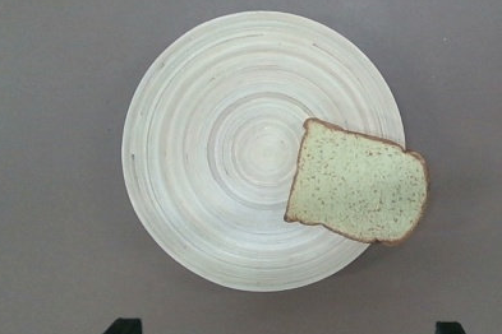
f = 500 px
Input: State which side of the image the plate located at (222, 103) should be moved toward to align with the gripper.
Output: right
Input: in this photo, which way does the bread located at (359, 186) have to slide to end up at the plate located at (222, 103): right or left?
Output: left
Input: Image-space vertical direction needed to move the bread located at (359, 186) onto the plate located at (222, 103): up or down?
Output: up
